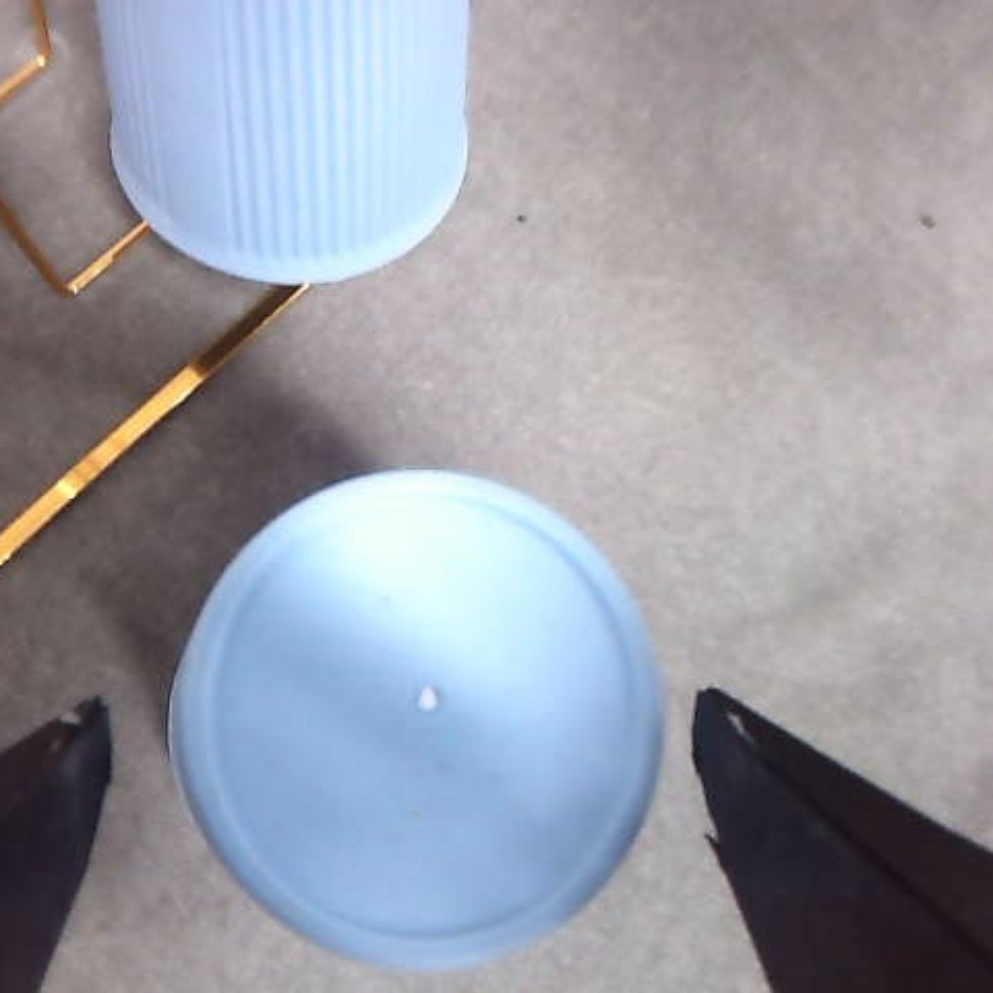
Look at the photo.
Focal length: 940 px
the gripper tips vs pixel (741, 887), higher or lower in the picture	higher
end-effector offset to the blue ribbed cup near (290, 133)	left 2 centimeters, then up 7 centimeters, then forward 8 centimeters
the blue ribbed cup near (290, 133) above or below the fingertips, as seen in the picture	above
